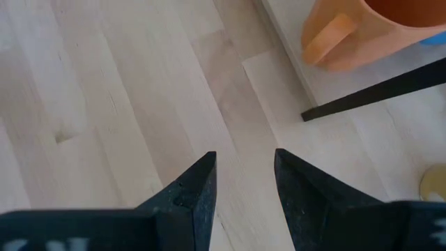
**The point at (x=279, y=46) closer than the orange mug @ (x=362, y=31)? True or false?**
false

**Estimate, in the real 3D scene, the distance from the point at (x=312, y=222) to the orange mug @ (x=362, y=31). Reply in plain English.**
approx 13.2 cm

**Where along the depth axis is the point at (x=297, y=113), counting from the camera? Reply in plain English.**
The point at (x=297, y=113) sits about 26.7 cm away.

**How far is it from the point at (x=70, y=133) over to the point at (x=279, y=46)? Reply in plain English.**
Approximately 26.9 cm.

**How far is it from the point at (x=139, y=37) over to the point at (x=297, y=113)? Reply in plain English.**
That's roughly 21.1 cm.

